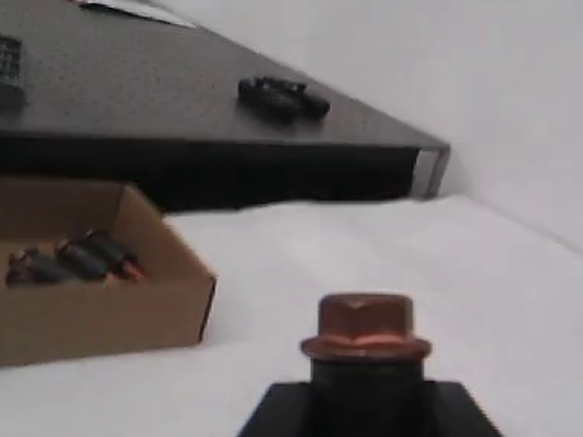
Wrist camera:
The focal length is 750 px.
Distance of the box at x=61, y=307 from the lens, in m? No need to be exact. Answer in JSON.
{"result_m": 0.40}
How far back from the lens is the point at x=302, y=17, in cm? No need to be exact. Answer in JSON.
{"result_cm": 119}
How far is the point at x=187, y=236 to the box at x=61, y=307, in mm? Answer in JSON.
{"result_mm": 231}
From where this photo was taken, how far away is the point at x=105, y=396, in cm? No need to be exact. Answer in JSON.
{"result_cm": 41}
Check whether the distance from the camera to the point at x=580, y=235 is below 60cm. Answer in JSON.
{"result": false}
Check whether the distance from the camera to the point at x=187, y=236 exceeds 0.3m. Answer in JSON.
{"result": true}
